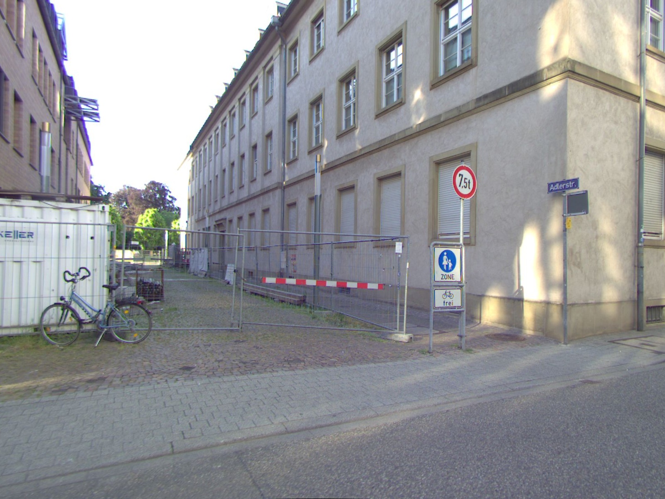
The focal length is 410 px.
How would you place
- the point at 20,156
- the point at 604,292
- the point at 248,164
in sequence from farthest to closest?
the point at 248,164, the point at 20,156, the point at 604,292

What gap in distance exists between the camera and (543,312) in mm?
8312

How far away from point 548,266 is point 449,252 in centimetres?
249

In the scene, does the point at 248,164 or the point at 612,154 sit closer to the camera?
the point at 612,154

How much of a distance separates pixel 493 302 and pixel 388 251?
426cm

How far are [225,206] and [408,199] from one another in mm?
21956

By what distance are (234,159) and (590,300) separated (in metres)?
24.9

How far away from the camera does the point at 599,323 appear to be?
8.76 meters

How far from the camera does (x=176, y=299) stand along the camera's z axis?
11.8 meters

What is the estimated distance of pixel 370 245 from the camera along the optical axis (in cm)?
1394

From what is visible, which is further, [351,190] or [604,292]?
[351,190]

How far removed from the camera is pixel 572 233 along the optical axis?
8254 mm

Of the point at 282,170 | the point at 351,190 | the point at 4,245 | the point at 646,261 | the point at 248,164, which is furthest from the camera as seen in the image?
the point at 248,164

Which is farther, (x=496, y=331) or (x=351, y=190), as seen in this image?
(x=351, y=190)

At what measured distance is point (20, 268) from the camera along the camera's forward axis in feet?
22.9

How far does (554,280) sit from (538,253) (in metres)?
0.61

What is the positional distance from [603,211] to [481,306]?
10.4 ft

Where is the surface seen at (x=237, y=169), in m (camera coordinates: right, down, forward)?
(-6.78, -5.41, 28.87)

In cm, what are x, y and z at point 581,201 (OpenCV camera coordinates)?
(452, -84, 757)

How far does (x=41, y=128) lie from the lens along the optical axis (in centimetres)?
947

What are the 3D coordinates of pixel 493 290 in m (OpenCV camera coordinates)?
(3.64, 0.89, 9.40)

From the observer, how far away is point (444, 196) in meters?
11.1

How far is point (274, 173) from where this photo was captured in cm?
2162
